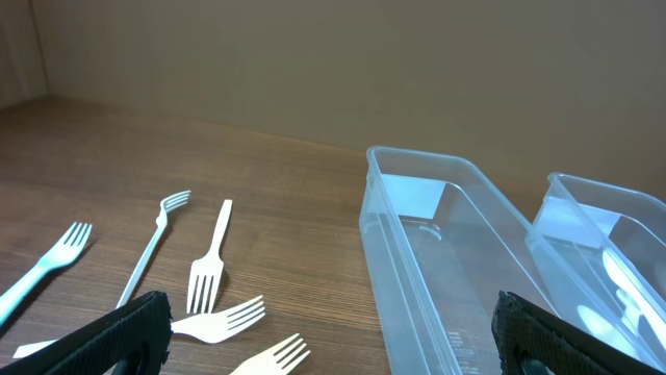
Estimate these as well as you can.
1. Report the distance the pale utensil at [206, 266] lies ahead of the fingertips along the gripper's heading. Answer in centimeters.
Approximately 18 centimeters
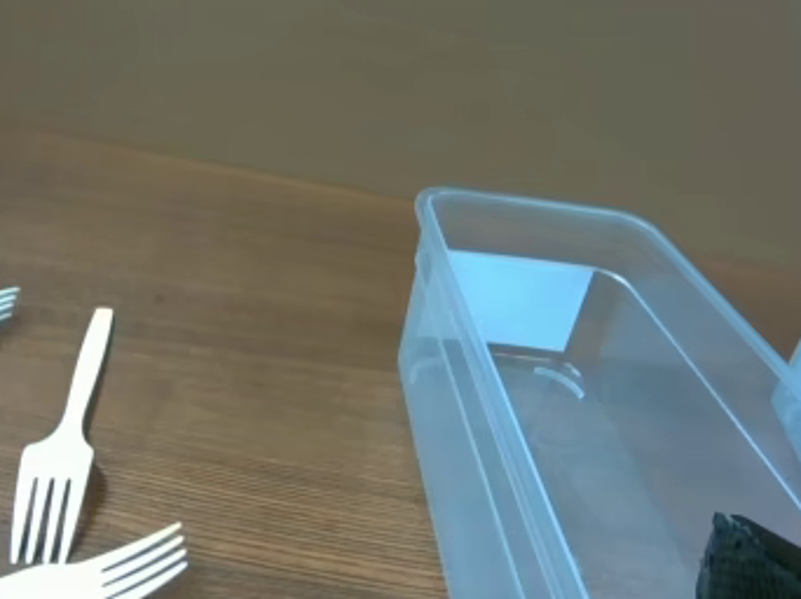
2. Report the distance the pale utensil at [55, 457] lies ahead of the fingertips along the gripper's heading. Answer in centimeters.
Approximately 18 centimeters
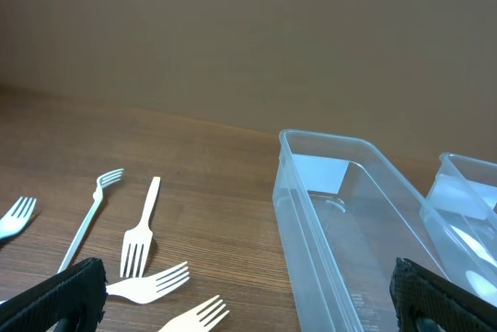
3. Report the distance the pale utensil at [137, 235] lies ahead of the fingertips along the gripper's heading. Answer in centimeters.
Approximately 18 centimeters
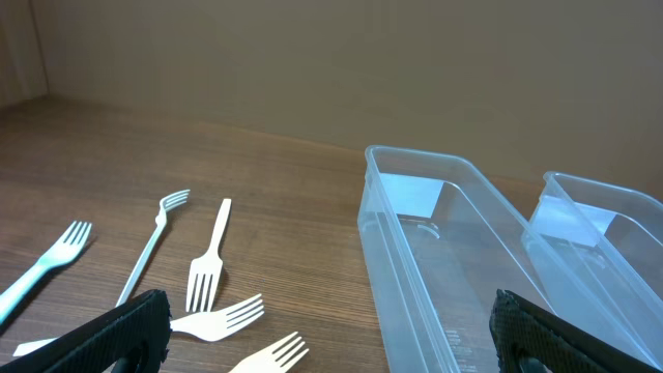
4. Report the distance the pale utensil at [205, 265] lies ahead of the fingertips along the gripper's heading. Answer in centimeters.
Approximately 18 centimeters
